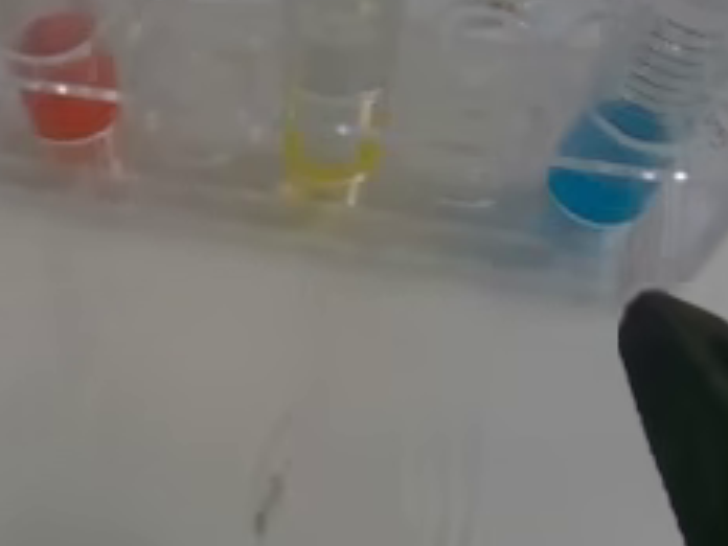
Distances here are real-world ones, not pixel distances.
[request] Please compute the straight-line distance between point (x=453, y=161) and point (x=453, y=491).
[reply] Close to 10.1 cm.
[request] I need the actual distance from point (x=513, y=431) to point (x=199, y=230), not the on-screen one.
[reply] I'd say 10.8 cm.
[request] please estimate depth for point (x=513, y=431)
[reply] About 29.3 cm.
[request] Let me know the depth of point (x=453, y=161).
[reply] 32.3 cm.
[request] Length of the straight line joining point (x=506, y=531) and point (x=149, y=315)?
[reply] ~11.6 cm
